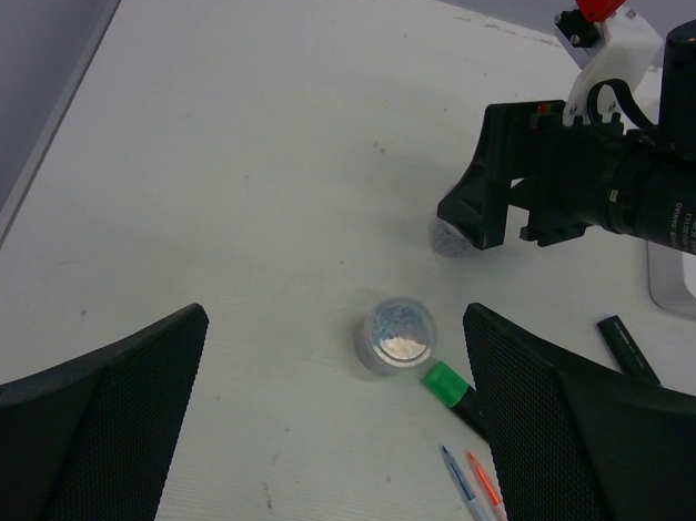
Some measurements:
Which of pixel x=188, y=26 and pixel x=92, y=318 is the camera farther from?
Pixel x=188, y=26
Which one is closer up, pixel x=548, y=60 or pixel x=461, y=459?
Pixel x=461, y=459
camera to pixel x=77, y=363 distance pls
0.092 m
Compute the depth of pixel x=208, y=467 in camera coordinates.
0.334 m
